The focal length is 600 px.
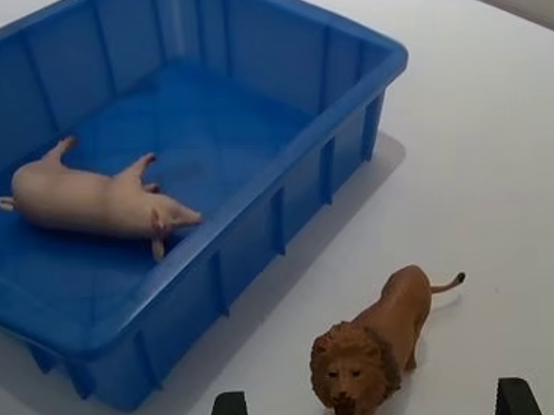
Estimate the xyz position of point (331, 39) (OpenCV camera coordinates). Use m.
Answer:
(0.033, -0.099, 0.358)

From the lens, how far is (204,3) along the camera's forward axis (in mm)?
402

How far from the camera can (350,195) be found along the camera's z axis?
359 millimetres

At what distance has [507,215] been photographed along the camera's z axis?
0.350 meters

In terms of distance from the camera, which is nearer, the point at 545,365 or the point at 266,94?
the point at 545,365

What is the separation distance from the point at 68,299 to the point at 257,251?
0.094 metres

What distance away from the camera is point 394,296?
9.70 inches

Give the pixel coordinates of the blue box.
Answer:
(305, 183)

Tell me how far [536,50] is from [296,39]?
0.228m

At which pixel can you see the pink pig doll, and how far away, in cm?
(94, 201), 30.8 cm

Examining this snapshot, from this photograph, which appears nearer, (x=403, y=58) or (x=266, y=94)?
(x=403, y=58)

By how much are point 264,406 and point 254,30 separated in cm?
23.7

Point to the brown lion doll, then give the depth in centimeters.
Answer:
(373,343), 21.1 centimeters

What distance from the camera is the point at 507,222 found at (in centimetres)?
34.6

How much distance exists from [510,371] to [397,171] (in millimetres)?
148

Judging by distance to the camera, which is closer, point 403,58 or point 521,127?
point 403,58

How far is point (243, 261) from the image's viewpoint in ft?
0.953

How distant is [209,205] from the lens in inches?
13.66

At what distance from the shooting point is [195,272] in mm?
237

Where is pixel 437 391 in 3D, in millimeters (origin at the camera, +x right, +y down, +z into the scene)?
(75, 87, 269)
